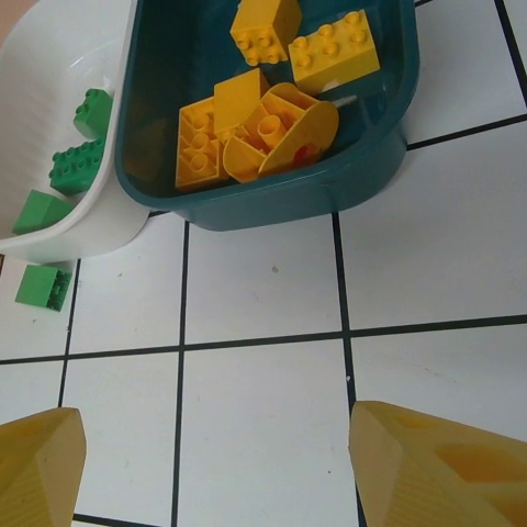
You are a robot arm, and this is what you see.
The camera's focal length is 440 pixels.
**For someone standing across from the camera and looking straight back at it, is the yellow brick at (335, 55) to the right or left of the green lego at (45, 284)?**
Left.

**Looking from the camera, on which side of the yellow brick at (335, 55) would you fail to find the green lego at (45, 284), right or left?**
Right.

